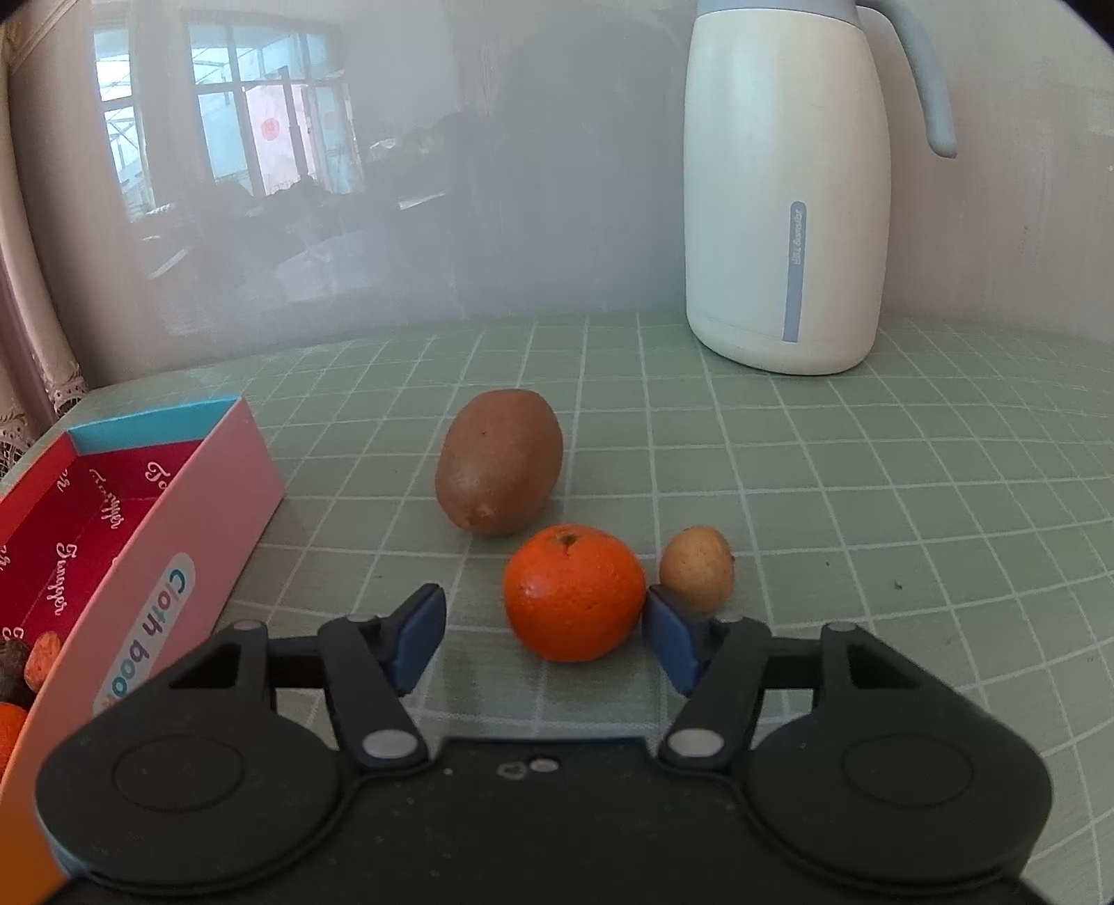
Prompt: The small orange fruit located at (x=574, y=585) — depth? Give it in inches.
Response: 5.1

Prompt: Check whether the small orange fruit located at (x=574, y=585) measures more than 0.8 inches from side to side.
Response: Yes.

